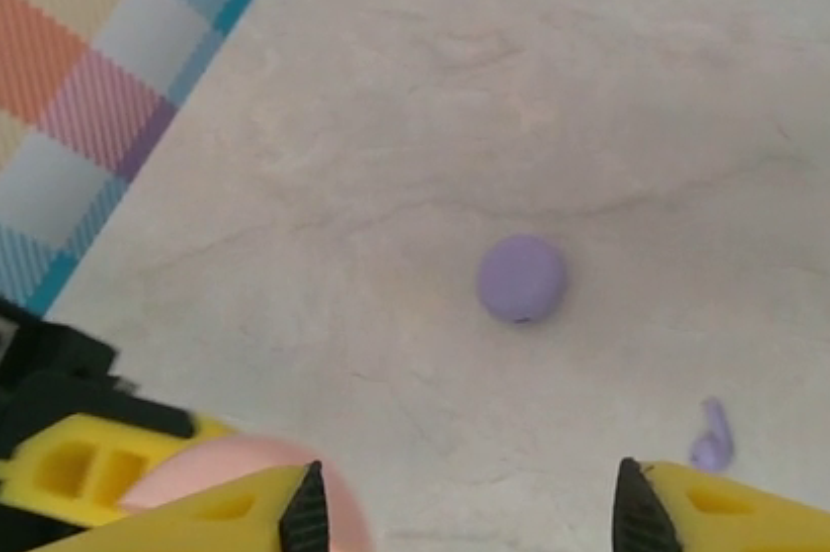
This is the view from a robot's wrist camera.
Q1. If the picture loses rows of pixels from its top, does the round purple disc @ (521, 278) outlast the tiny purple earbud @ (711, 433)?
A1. No.

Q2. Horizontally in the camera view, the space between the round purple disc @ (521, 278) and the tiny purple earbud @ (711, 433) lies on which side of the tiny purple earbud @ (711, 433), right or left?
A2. Left.

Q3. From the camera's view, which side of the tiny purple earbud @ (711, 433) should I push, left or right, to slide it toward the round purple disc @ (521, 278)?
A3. Right.

